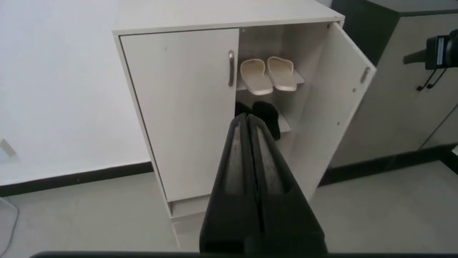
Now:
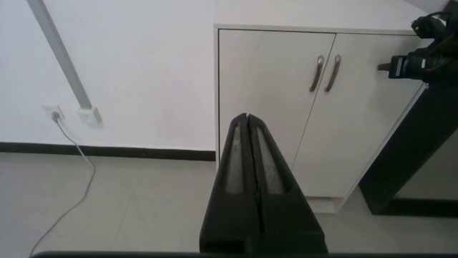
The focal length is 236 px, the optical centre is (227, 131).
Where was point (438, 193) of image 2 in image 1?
[361, 156]
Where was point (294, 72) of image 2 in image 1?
[209, 69]
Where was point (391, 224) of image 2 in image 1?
[331, 193]
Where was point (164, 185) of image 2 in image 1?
[107, 208]
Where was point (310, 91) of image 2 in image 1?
[230, 85]
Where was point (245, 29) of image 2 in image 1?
[148, 33]
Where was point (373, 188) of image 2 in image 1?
hidden
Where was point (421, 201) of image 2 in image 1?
[350, 166]
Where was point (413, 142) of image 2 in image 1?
hidden
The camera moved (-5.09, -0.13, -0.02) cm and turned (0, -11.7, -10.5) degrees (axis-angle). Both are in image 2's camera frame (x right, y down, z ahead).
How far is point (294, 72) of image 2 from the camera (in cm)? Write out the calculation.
Match in image 1: (209, 69)
Lens distortion: small
Corrected for the turn = (209, 69) rotated by (0, 11.7, 10.5) degrees = (269, 71)
Parallax in x = 269 − 294 = -25 px
Pixels from centre = 269 − 227 = 42 px
Depth = (focal length × move right − pixels from centre × move ahead) ÷ parallax = (236 × (-5.09) − 42 × (-0.02)) ÷ (-25) = (-1201.24 − (-0.84)) ÷ (-25) = -1200.4 ÷ (-25) = 48.0 cm
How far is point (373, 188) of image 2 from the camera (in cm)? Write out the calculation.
Match in image 1: hidden, so can't triangulate
Depth by eye ≈ 83.5 cm
